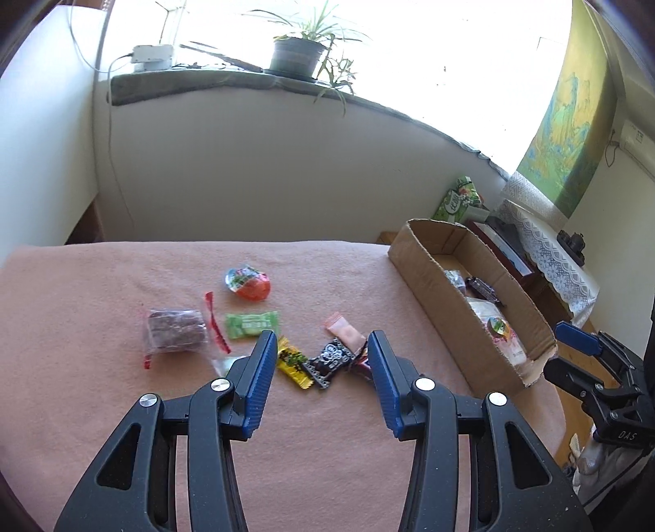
Need to know how long the jelly cup is before moving on. Answer: 1.9 inches
I need to know which of the pink sachet and the brown cake pack is farther from the camera. Answer: the pink sachet
